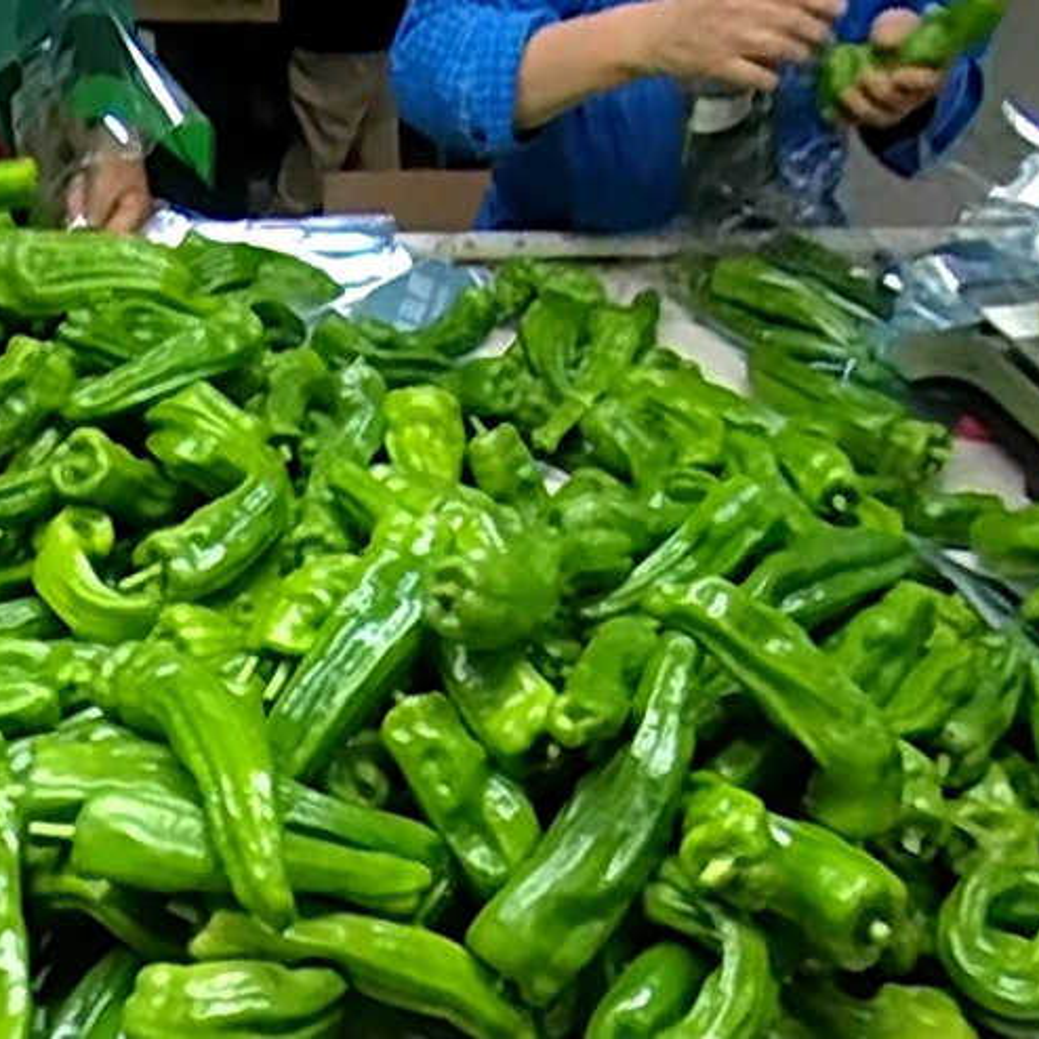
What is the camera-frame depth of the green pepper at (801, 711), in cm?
56.6
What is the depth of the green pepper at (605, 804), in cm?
54.0
